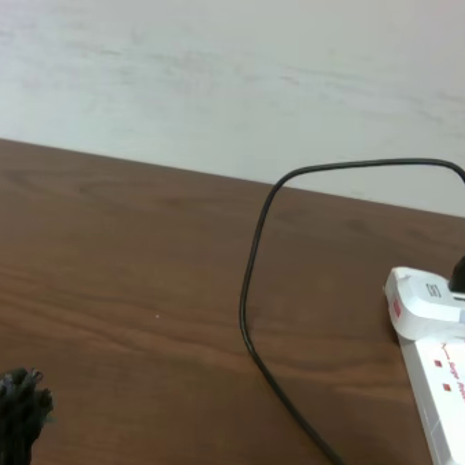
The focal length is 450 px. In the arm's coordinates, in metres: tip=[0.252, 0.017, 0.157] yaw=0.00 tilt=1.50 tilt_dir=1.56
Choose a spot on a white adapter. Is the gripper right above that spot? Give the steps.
White adapter: at (439, 317)
Going straight down, the gripper lands: below the picture
Error right in the picture ≈ 0.152 m
Error up in the picture ≈ 0.196 m
Picture right, in the arm's axes = (cos(yaw), sin(yaw)) = (cos(0.00), sin(0.00)) = (1.000, 0.000)
Picture up, in the arm's axes = (-sin(yaw), cos(yaw)) = (0.000, 1.000)
Move = error right × picture right + error up × picture up = 0.152 × (1.000, 0.000) + 0.196 × (0.000, 1.000) = (0.152, 0.196) m
New position = tip + move = (0.252, 0.017) + (0.152, 0.196) = (0.404, 0.213) m
Distance to move = √(0.152² + 0.196²) = 0.248 m
Lined up (within 0.02 m)? 0.248 ≥ 0.02, so no
